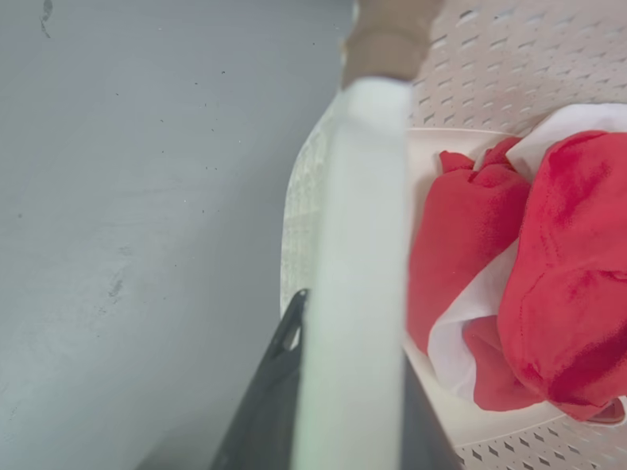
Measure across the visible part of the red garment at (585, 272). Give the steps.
True size ≈ 14.0 cm
Edge pixels: (569, 414), (601, 132)
Size in the image = √((601 - 569)² + (414 - 132)²) = 284 px
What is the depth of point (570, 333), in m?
0.20
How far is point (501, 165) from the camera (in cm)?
22.1
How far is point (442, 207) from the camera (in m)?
0.22
